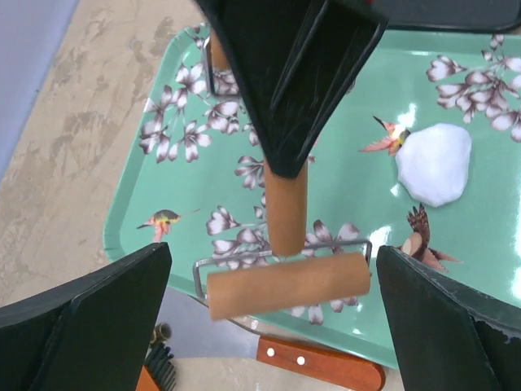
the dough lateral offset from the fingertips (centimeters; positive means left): -13
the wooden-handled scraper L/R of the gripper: right
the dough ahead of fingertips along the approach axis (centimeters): 14
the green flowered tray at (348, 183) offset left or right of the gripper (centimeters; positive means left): -6
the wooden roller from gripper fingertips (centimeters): 7
